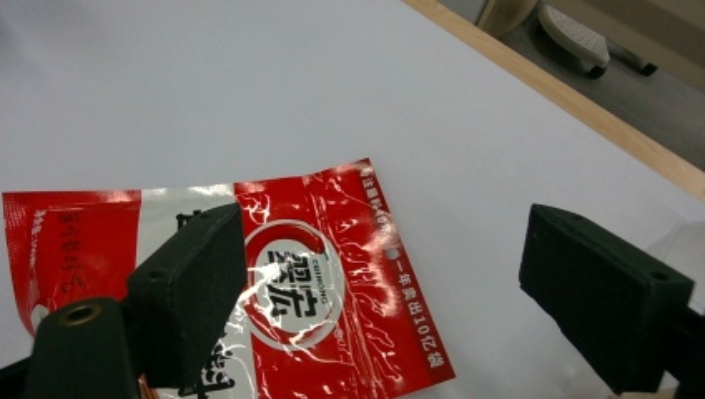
depth of the bag located at (275, 283)
No need to be exact. Answer: 9 inches.
Estimate depth: the surface at (611, 210). No need to be exact. Answer: 12 inches.
The surface at (107, 70): more than 5 inches from the lens or not? Answer: Yes.
The surface at (384, 32) is how far from the camera? No need to be exact. Answer: 16 inches.
is the surface at (418, 346) closer than 20 inches to the camera Answer: Yes.
Find the distance between the surface at (112, 172) and the camera. No need to be exact. Answer: 10 inches.
